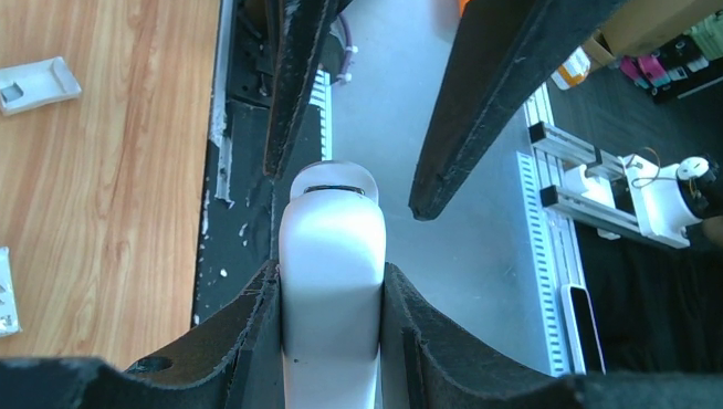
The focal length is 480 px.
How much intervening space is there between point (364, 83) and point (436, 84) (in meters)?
0.14

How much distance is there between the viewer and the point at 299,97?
0.383 ft

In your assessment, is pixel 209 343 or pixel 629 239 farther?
pixel 629 239

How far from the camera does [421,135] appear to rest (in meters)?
0.61

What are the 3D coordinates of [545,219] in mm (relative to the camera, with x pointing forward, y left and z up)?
(727, -273, -23)

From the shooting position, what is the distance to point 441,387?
6.4 cm

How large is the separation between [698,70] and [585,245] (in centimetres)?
419.8

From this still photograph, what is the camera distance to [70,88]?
0.35 metres

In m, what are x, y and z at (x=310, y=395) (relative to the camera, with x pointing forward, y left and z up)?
(0.138, 0.015, -0.056)

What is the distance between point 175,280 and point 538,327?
18.87 inches

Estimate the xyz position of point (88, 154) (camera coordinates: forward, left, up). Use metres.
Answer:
(0.354, 0.208, 0.039)

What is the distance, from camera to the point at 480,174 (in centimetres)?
66.6

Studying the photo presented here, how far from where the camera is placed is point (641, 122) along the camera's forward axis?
12.384 feet

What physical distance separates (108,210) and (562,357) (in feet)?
1.92

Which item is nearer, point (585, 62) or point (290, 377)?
point (290, 377)

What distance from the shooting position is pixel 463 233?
0.60 m

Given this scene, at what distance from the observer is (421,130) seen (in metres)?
0.62

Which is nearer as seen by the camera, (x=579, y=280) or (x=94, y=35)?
(x=94, y=35)

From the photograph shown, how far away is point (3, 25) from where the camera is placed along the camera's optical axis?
13.56 inches

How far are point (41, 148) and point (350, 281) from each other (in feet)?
1.05

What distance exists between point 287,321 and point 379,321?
0.03 meters

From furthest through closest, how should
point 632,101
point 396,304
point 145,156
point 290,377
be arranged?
point 632,101 > point 145,156 > point 290,377 > point 396,304

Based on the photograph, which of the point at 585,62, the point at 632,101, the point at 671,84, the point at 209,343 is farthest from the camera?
the point at 671,84
